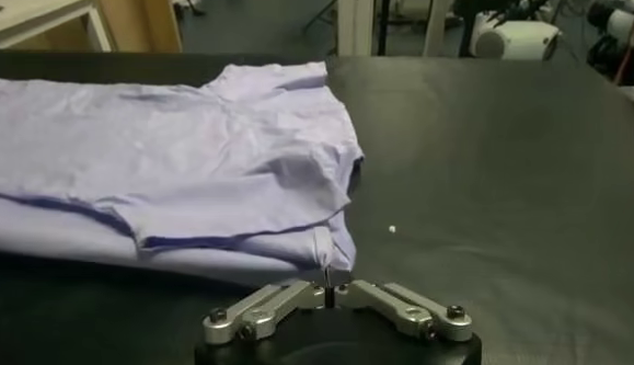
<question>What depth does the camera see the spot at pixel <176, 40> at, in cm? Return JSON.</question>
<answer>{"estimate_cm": 202.1}</answer>
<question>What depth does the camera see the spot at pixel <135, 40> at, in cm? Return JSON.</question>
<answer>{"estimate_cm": 213.5}</answer>
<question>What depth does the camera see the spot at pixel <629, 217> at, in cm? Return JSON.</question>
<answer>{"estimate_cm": 29.8}</answer>
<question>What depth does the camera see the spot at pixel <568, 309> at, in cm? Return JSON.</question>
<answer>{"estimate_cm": 23.5}</answer>
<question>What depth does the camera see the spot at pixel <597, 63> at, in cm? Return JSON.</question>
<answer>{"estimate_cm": 171.3}</answer>
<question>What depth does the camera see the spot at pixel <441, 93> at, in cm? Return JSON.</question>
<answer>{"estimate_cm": 47.6}</answer>
